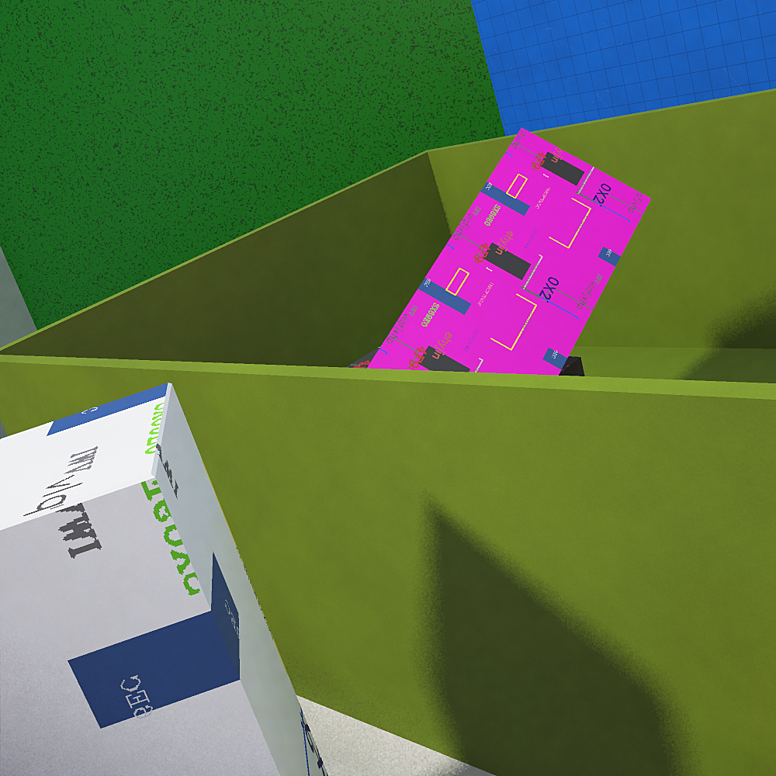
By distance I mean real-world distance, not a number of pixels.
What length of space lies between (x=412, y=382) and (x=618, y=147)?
16.77 inches

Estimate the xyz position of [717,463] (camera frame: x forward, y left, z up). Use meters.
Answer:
(0.258, -0.083, -0.019)

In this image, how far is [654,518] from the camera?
281mm

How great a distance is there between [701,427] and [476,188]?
1.830 feet

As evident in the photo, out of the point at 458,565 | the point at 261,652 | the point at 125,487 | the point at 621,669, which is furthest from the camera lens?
the point at 458,565

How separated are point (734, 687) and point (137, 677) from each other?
0.165 m

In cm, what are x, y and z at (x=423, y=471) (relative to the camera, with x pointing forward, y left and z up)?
(34.1, -1.2, -2.8)

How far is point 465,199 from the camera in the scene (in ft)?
2.632

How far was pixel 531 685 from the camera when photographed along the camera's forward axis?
35.4 cm

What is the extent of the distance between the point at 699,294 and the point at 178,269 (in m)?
0.349

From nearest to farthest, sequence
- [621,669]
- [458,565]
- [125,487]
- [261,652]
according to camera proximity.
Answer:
1. [125,487]
2. [261,652]
3. [621,669]
4. [458,565]

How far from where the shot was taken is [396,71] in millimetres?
3657

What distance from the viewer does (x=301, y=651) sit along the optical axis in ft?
1.510

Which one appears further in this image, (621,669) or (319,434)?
(319,434)

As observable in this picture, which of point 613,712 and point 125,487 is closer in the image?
point 125,487

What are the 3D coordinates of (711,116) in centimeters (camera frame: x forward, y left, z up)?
(63.6, -20.1, 16.9)

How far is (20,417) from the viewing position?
0.563 metres

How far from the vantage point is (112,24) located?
3.831 metres

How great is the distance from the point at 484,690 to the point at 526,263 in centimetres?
20.0

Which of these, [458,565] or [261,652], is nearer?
[261,652]

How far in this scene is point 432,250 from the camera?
81.5cm

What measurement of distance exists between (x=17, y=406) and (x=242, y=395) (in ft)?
0.713

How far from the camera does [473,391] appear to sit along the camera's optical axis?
0.307 meters
